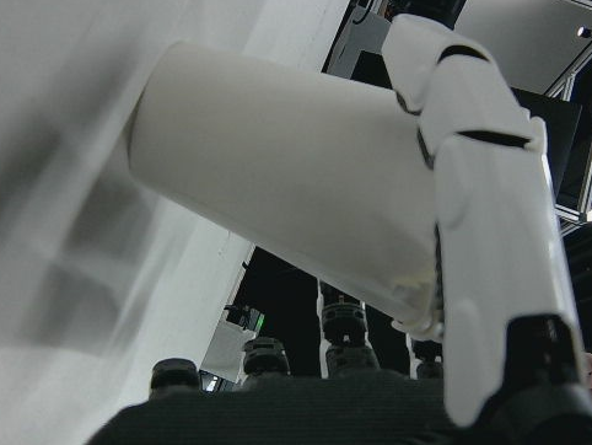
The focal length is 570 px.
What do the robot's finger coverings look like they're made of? The white finger coverings look like hard, smooth plastic.
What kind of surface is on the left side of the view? A plain, pale tabletop-like surface
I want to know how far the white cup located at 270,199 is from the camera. Approximately 6.6 inches
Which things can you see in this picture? White cup, robot hand, pale surface, dark equipment, metal frame
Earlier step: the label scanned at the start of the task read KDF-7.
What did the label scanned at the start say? KDF-7
